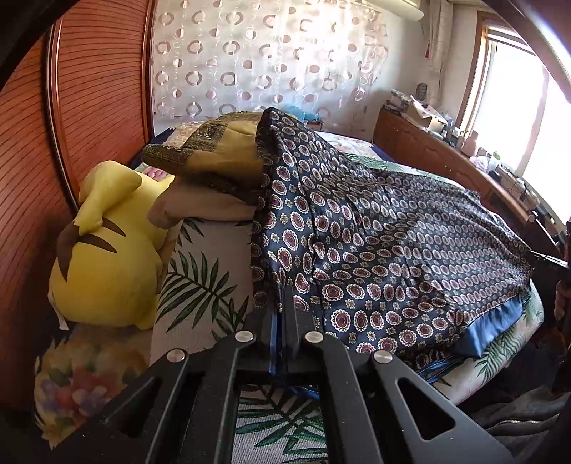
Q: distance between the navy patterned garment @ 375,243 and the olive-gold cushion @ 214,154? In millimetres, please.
Approx. 191 millimetres

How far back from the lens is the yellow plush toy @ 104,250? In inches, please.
Approx. 10.4 inches

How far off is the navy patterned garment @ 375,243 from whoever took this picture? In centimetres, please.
Approx. 22.0 centimetres

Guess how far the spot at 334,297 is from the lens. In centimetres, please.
Approx. 16.2 centimetres

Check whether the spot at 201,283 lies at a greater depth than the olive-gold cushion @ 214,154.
No

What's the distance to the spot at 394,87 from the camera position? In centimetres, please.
Approx. 166.4 centimetres

